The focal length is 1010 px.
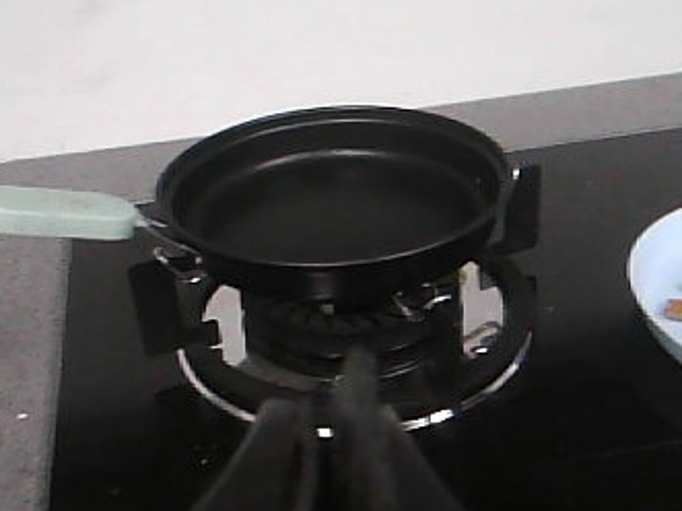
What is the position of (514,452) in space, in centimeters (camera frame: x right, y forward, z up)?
(7.3, 42.7, -8.3)

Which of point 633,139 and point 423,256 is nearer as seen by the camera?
point 423,256

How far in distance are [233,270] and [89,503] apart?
0.371 feet

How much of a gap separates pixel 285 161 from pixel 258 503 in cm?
43.9

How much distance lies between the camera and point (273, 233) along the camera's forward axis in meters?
0.47

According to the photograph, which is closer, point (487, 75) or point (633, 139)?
point (633, 139)

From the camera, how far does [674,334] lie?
455 millimetres

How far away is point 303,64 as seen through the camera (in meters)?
0.72

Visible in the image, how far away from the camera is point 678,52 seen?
778mm

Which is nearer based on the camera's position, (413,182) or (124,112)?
(413,182)

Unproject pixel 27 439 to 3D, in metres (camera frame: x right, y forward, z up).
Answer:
(-0.141, 0.458, -0.083)

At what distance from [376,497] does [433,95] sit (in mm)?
683

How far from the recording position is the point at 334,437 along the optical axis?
0.12 m

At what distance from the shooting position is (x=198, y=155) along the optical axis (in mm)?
501

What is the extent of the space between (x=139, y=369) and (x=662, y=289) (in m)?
0.26

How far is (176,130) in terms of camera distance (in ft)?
2.40

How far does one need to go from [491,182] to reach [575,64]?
0.34 metres

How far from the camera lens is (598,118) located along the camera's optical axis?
2.371ft

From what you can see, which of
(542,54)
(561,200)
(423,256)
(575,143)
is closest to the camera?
(423,256)

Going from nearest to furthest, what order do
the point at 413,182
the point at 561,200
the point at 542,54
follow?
1. the point at 413,182
2. the point at 561,200
3. the point at 542,54

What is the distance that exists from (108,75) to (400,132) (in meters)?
0.27

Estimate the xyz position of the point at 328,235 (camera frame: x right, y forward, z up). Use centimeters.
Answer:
(-0.6, 46.5, 0.9)

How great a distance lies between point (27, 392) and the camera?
48.9 centimetres
